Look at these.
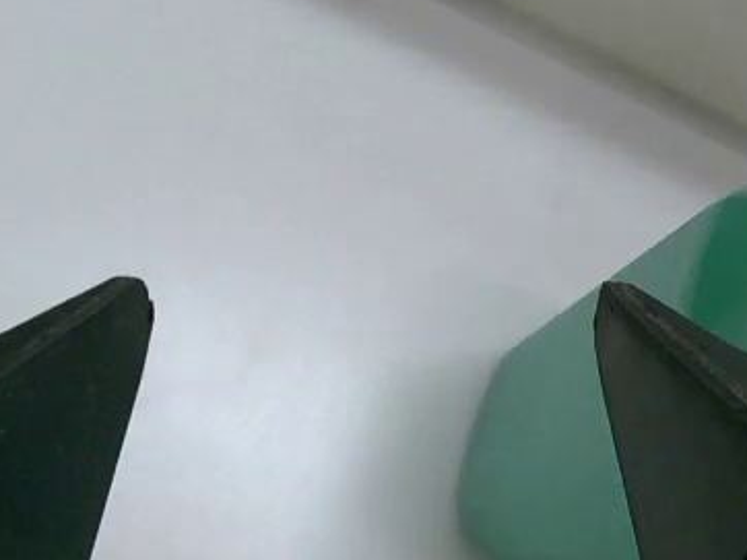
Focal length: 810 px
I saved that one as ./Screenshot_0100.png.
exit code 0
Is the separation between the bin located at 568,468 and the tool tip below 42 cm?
yes
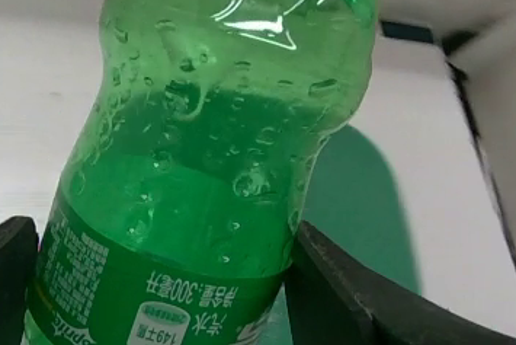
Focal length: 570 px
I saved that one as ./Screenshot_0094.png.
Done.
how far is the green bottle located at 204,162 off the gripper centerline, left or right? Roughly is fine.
right by 1 cm
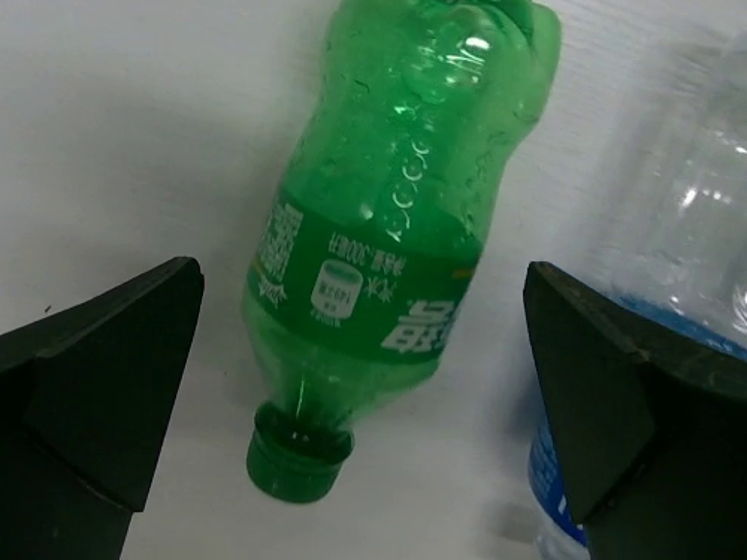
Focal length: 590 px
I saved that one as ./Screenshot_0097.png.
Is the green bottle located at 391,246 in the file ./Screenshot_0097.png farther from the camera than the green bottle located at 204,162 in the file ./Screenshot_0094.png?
yes
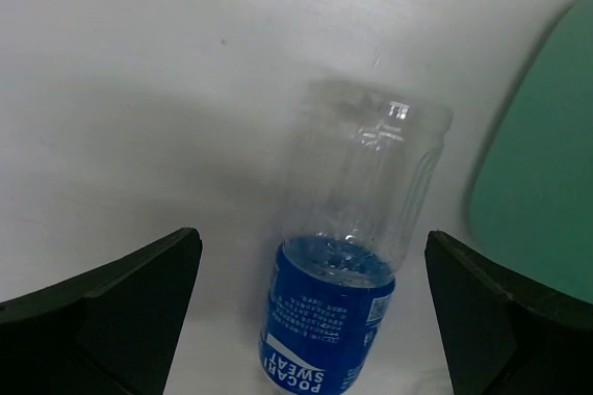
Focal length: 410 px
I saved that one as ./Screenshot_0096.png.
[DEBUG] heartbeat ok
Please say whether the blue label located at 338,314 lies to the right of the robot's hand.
yes
